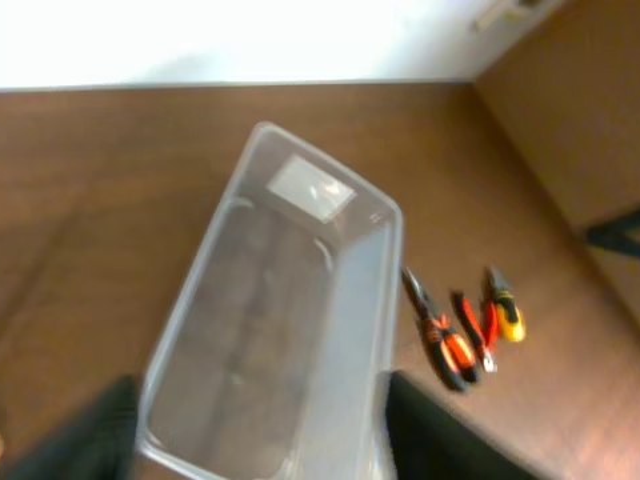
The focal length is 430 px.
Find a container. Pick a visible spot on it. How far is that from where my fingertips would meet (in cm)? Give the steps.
Where the fingertips would meet: pixel (259, 394), depth ≈ 9.5 cm
Container: pixel (264, 394), depth ≈ 41.1 cm
Ahead = object depth - fingertip depth = 41.1 - 9.5 = 31.6 cm
Right of the fingertips ≈ 0.1 cm
Down from the fingertips ≈ 11.1 cm
Distance = √(ahead² + right² + down²) = √(31.6² + 0.1² + 11.1²) = 33.5 cm
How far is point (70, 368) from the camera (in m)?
0.344
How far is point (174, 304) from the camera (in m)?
0.408
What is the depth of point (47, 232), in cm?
38.2
